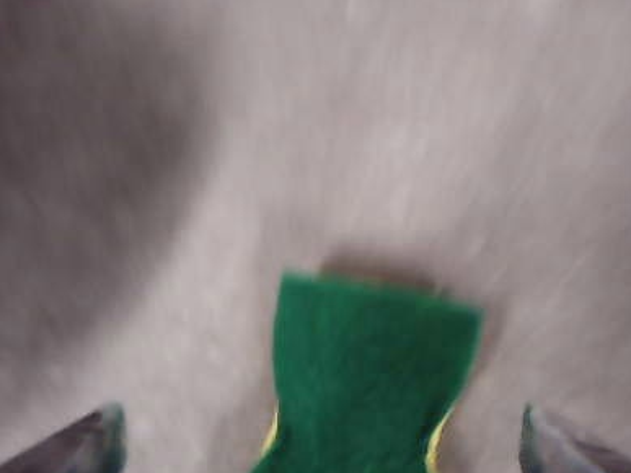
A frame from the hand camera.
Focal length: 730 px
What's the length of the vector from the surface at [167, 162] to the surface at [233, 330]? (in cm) Approximately 7.3 cm
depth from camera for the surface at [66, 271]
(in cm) Approximately 28.3 cm
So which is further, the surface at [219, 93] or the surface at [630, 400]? The surface at [219, 93]
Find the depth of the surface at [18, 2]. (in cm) Approximately 31.8 cm
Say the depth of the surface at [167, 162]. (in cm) Approximately 29.3 cm
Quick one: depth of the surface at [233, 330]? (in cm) Approximately 27.2 cm
